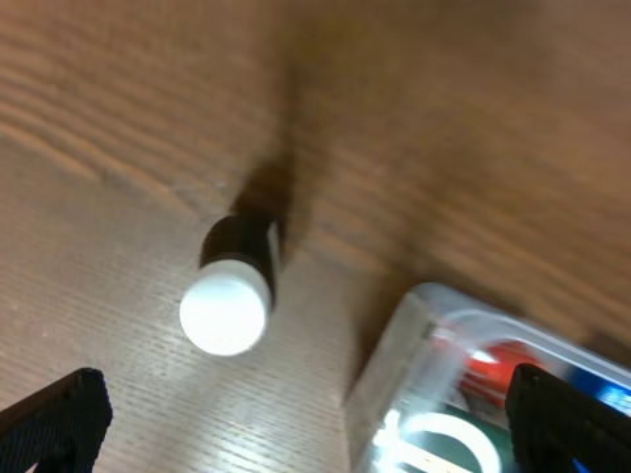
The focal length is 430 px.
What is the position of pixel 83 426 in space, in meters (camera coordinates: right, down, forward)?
(-0.047, 0.038, 0.084)

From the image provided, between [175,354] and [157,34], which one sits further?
[175,354]

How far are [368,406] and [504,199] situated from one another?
0.469 ft

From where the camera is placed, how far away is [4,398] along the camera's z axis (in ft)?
0.850

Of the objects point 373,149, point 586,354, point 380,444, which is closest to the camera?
point 380,444

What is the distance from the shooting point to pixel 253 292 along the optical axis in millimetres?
144

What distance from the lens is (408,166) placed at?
0.821ft

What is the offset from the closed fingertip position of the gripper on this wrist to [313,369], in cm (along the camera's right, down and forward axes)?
(0.4, 5.0, 17.2)

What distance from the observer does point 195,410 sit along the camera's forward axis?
26.7 centimetres

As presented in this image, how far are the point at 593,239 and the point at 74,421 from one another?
28.5 centimetres

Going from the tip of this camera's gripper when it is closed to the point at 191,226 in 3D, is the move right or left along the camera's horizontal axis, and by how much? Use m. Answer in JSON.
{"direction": "left", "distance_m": 0.068}

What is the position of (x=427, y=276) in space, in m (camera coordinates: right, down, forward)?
(0.068, 0.024, 0.262)

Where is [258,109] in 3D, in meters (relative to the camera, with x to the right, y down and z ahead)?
(-0.032, -0.072, 0.240)

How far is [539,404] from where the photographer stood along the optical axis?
7.6 cm

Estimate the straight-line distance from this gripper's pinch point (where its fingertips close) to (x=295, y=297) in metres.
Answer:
0.164

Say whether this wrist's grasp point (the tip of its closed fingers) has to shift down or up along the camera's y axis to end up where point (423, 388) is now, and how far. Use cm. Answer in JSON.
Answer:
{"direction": "down", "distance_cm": 2.8}

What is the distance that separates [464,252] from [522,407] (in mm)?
192

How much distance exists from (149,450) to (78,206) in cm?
16.1

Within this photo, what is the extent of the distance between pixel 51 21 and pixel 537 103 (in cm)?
27.5

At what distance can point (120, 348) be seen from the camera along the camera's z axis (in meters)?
0.258

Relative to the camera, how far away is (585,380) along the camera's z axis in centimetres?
25.5

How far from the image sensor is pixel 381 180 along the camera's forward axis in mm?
251

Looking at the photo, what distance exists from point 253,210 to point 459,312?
0.125m

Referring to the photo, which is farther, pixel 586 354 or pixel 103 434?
pixel 586 354

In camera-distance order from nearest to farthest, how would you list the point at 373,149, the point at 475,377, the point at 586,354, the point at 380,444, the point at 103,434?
the point at 103,434 → the point at 380,444 → the point at 475,377 → the point at 373,149 → the point at 586,354

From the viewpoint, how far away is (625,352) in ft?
0.909

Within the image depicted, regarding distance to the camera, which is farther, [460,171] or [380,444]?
[460,171]
